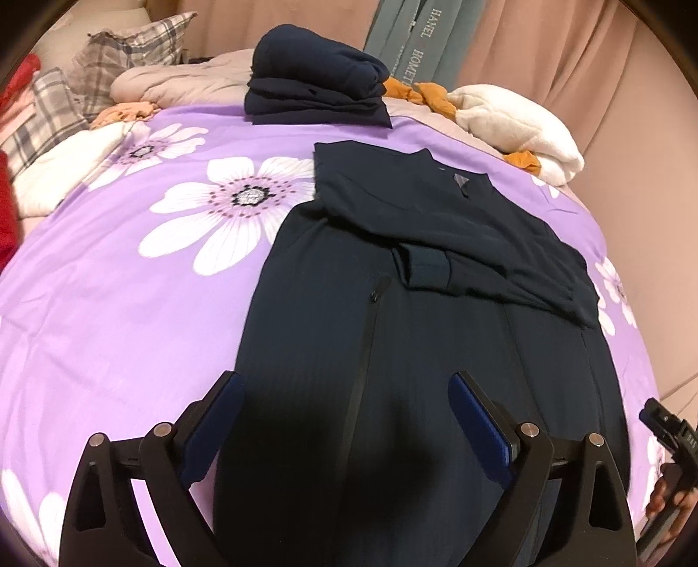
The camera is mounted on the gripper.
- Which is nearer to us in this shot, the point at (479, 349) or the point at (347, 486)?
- the point at (347, 486)
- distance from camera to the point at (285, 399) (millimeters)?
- 163 mm
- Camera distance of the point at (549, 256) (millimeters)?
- 345 mm
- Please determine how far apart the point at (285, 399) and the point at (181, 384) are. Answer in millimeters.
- 78 mm
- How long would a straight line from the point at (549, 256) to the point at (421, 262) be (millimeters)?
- 272 mm
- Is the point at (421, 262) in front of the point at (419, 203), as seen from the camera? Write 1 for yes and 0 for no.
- 1
